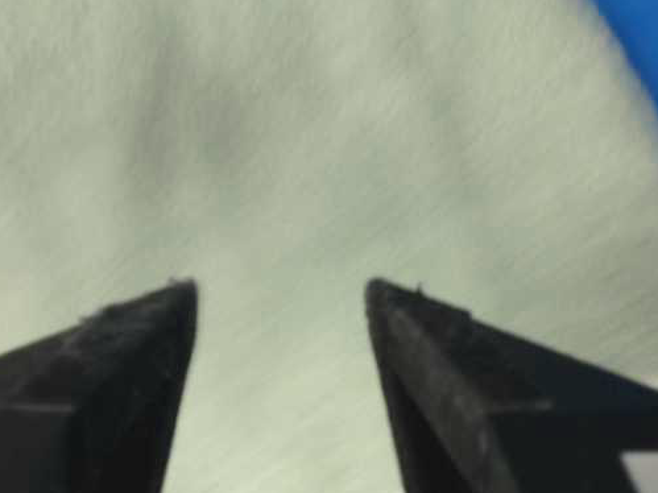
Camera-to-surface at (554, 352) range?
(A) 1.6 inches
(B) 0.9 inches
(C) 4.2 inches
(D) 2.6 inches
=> (C)
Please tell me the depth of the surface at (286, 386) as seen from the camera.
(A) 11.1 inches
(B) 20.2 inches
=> (A)
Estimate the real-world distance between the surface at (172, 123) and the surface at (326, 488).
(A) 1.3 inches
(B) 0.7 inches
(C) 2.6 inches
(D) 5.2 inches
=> (D)
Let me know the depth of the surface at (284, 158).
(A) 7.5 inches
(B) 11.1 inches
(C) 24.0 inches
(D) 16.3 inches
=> (B)
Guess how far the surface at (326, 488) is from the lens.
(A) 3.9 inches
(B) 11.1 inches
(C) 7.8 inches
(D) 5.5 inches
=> (B)
